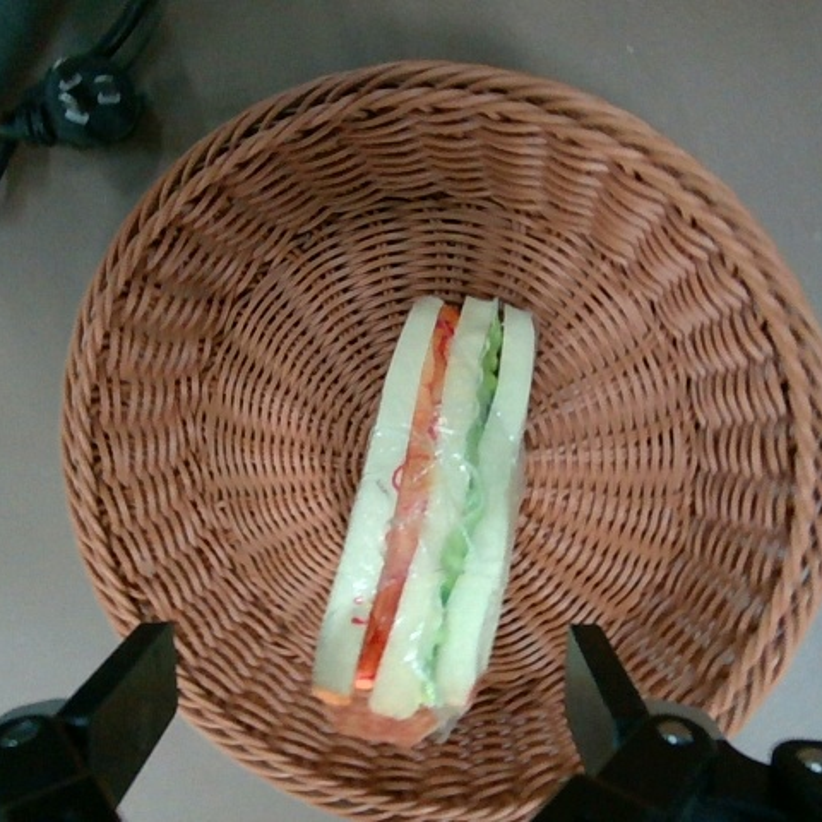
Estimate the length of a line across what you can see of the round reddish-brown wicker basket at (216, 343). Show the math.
Real size ~ 29.0 cm
Edges: (93, 584), (798, 293)
Size in pixels = sqrt((798 - 93)**2 + (584 - 293)**2) = 763 px
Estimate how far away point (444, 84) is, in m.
0.226
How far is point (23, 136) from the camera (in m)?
0.297
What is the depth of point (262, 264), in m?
0.289
